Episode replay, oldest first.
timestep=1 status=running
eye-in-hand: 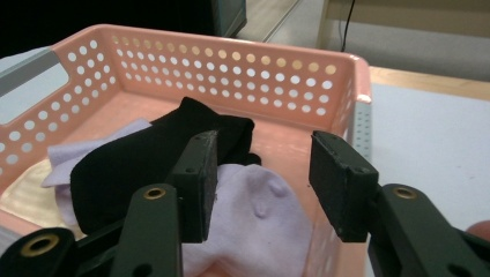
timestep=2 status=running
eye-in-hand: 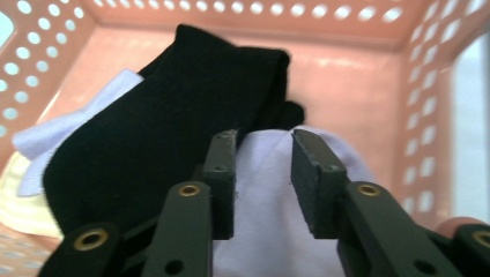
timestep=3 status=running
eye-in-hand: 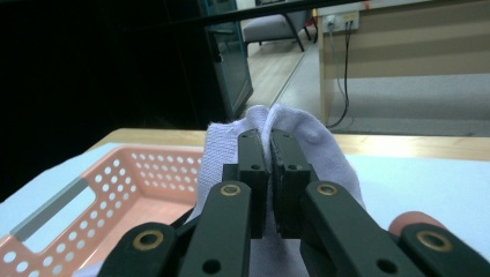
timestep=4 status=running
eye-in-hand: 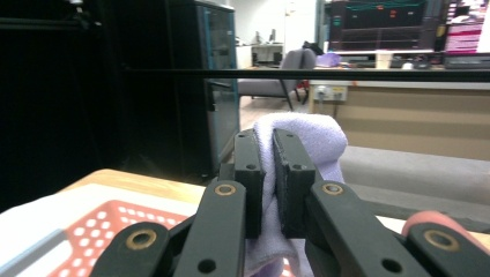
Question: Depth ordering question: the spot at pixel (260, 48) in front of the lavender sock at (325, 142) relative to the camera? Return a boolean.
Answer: false

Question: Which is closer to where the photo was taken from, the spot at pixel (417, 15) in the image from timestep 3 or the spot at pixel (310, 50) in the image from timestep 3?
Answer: Closer: the spot at pixel (417, 15) in the image from timestep 3

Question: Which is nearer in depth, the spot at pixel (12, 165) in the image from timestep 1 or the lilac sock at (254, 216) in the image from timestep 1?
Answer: The lilac sock at (254, 216) in the image from timestep 1 is in front.

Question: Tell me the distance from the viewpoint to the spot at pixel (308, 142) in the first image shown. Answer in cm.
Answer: Maybe 24.6 cm.

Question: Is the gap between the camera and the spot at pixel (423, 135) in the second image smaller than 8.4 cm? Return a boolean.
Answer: false

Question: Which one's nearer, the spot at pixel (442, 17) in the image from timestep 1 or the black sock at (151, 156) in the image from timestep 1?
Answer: The black sock at (151, 156) in the image from timestep 1, it seems.

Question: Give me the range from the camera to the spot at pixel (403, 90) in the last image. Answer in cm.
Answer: 119.5 cm.

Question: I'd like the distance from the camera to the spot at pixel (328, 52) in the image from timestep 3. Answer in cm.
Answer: It's 130.8 cm away.

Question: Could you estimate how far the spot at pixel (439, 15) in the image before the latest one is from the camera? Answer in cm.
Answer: 106.3 cm from the camera.

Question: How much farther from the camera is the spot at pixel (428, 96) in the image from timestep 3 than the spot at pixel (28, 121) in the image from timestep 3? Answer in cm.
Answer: by 67.5 cm

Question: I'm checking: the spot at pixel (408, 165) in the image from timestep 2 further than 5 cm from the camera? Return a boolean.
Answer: true

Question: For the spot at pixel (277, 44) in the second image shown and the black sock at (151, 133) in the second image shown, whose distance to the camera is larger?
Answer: The spot at pixel (277, 44) in the second image shown is deeper.

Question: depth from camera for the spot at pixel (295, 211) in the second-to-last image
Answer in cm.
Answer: Looks like 8.1 cm.

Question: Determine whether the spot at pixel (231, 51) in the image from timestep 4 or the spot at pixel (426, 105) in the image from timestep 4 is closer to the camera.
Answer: The spot at pixel (426, 105) in the image from timestep 4 is closer to the camera.

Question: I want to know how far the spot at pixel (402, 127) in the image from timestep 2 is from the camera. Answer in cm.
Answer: Depth: 14.1 cm.

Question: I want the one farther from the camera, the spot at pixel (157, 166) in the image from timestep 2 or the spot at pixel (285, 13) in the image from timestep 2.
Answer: The spot at pixel (285, 13) in the image from timestep 2, by depth.

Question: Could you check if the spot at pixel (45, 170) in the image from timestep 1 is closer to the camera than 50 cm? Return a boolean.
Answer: true

